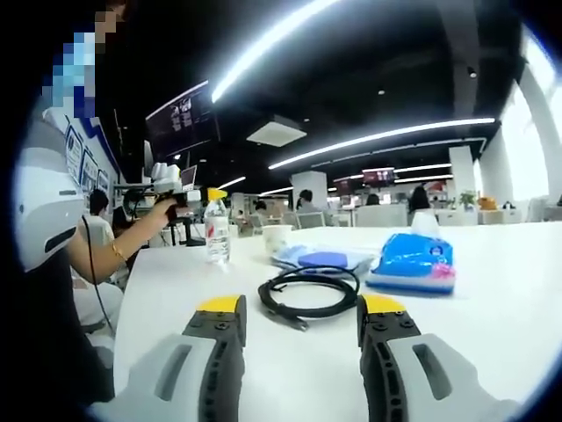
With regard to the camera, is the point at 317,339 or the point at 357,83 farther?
the point at 357,83

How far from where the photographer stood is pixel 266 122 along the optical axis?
10.989 feet

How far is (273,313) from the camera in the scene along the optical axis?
196 mm

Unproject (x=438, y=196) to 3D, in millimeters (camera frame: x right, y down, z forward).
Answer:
(4152, -508, 4348)

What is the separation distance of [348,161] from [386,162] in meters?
1.193

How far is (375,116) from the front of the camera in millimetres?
3434

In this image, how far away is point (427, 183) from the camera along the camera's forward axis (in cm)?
461.7

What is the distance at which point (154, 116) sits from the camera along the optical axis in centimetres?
81.9

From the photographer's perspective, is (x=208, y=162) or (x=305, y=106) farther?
(x=208, y=162)

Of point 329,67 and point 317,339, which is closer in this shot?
point 317,339

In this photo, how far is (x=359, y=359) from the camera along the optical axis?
0.107 meters

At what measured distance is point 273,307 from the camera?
18.6 centimetres

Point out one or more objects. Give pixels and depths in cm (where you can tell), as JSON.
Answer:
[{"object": "flat blue packet", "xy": [320, 259], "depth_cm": 37.7}, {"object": "paper cup", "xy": [277, 237], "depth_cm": 43.4}, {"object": "coiled black cable", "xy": [307, 294]}, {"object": "blue tissue pack", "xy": [413, 262], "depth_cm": 20.7}]

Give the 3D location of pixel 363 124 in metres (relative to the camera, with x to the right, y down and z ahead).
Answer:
(1.538, -2.076, 3.797)

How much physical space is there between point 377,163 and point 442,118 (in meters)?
2.447

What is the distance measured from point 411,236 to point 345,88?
3320mm

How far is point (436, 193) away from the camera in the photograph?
4396 millimetres

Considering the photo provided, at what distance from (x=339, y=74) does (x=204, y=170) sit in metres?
4.886
